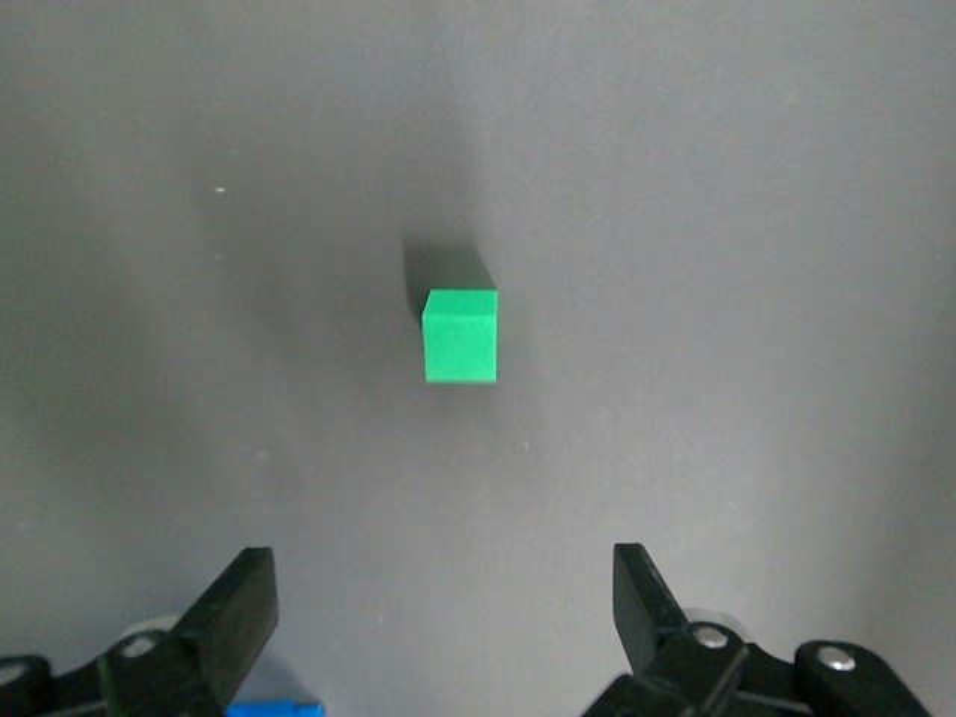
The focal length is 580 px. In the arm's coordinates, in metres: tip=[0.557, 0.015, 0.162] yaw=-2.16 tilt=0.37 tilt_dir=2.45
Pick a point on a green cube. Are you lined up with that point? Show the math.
Green cube: pixel (459, 320)
Where the gripper would land: (470, 369)
Offset right in the image ≈ -0.004 m
Offset up in the image ≈ 0.026 m
Image right, in the arm's axes = (cos(yaw), sin(yaw)) = (cos(-2.16), sin(-2.16)) = (-0.556, -0.831)
Image up, in the arm's axes = (-sin(yaw), cos(yaw)) = (0.831, -0.556)
Move = offset right × image right + offset up × image up = -0.004 × (-0.556, -0.831) + 0.026 × (0.831, -0.556) = (0.024, -0.011) m
New position = tip + move = (0.557, 0.015) + (0.024, -0.011) = (0.581, 0.004) m
Distance to move = √(0.024² + (-0.011)²) = 0.026 m
Lined up (within 0.02 m)? 0.026 ≥ 0.02, so no
